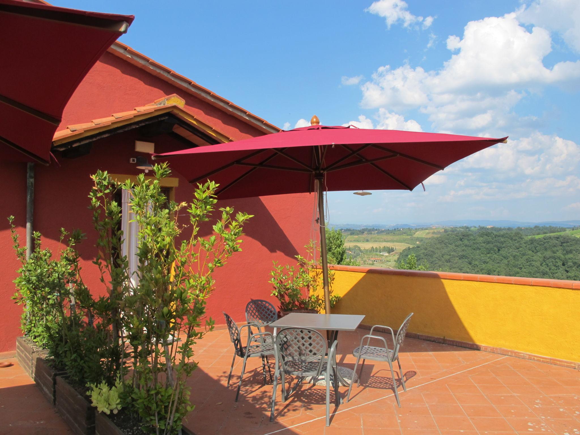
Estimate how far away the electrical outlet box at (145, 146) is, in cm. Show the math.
Edges: (134, 145), (154, 148)
True size ≈ 30.6 cm
Size in pixels = sqrt((154 - 134)^2 + (148 - 145)^2) = 20 px
Focal length ≈ 430 px
Distance from the camera = focal length * true size / size in pixels = 430 * 30.6 / 20 = 657.9 cm
